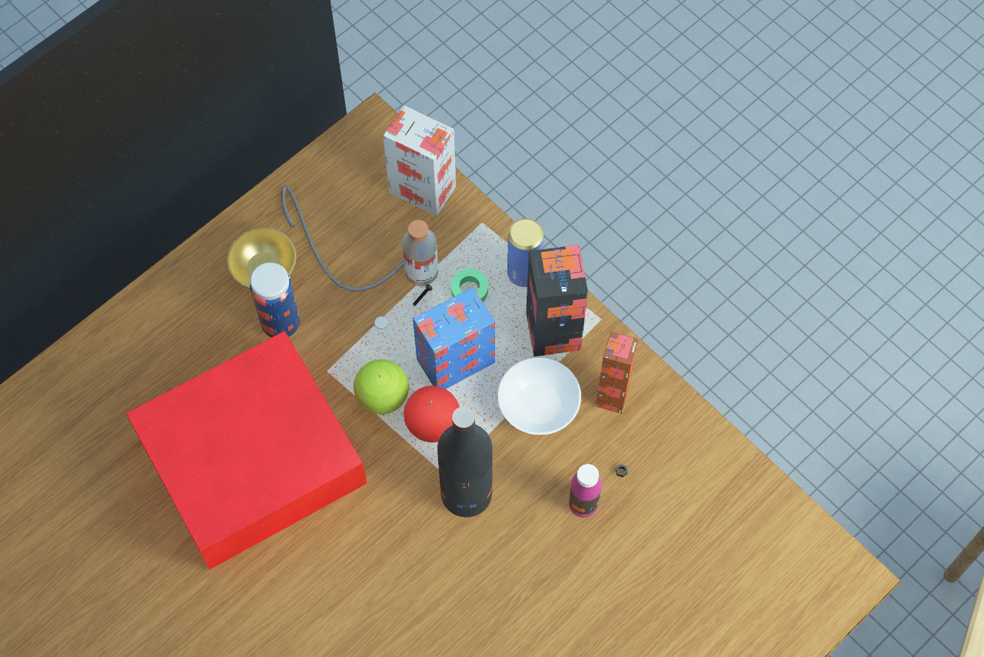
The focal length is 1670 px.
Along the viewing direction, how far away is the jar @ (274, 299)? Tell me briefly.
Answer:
Somewhere near 2.45m.
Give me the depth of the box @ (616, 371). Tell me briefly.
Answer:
Estimated at 2.39m.
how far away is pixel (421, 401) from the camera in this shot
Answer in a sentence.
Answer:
It's roughly 2.45m from the lens.
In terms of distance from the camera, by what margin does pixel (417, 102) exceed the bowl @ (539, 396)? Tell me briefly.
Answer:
Around 1.07m deeper.
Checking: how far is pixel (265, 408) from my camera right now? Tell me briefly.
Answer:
About 2.43m from the camera.
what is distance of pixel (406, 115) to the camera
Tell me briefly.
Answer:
Depth: 2.54m.
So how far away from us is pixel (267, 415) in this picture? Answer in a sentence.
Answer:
I'd say 2.43m.
